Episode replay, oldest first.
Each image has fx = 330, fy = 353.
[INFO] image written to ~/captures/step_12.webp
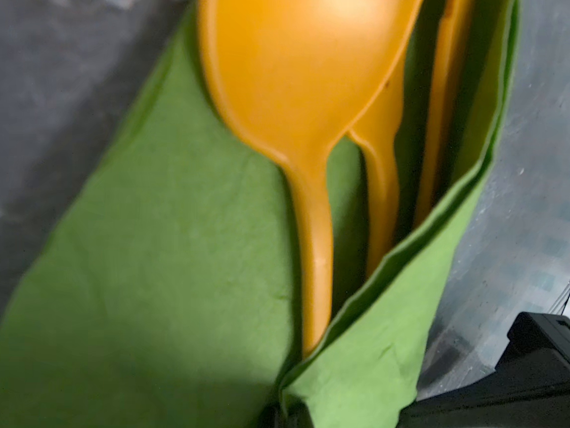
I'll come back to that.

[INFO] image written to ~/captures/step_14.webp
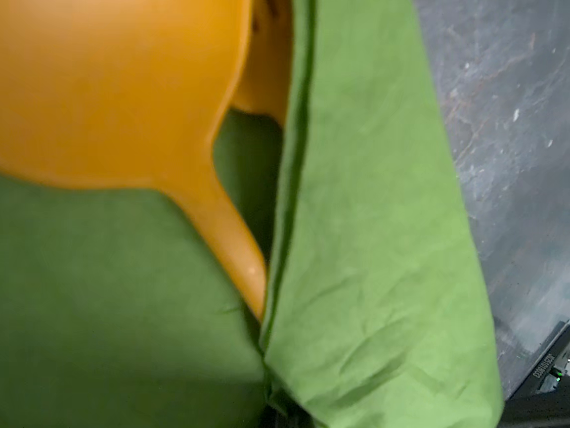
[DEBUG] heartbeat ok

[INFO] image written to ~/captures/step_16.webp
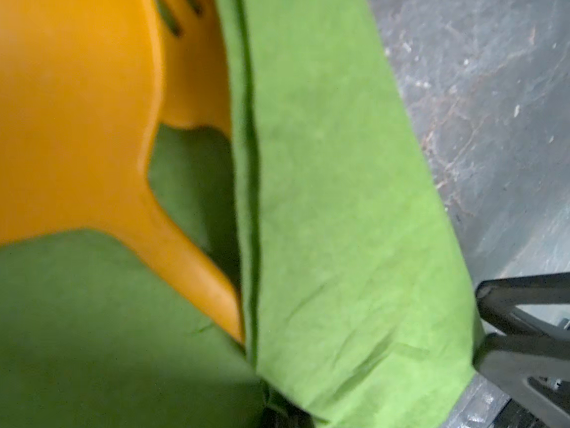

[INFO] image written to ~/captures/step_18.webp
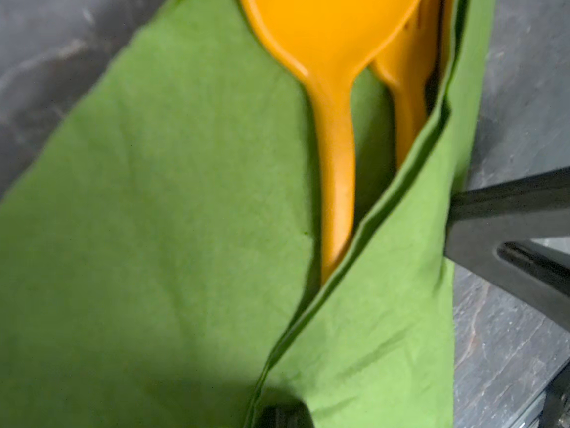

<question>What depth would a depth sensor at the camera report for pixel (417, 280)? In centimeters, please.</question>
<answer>9.3 cm.</answer>
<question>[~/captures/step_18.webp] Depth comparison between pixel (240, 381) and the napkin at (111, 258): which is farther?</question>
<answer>Pixel (240, 381).</answer>
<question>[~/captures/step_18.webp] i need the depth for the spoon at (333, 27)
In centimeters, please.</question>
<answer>6.4 cm.</answer>
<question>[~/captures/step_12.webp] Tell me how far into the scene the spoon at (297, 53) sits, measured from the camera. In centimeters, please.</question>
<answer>5.6 cm.</answer>
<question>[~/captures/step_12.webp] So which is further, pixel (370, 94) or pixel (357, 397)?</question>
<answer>Pixel (357, 397).</answer>
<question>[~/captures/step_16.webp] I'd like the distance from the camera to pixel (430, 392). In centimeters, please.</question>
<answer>11.9 cm.</answer>
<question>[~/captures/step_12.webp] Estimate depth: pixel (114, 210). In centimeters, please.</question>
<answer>5.0 cm.</answer>
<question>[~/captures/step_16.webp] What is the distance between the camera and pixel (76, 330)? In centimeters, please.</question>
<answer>5.5 cm.</answer>
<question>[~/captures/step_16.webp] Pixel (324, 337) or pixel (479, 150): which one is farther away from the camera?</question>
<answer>Pixel (479, 150).</answer>
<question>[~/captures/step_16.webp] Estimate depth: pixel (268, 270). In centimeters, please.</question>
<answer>6.7 cm.</answer>
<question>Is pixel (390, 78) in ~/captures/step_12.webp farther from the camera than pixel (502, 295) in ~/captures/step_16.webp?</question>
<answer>Nope.</answer>
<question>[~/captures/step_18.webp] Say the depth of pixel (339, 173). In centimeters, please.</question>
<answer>7.3 cm.</answer>
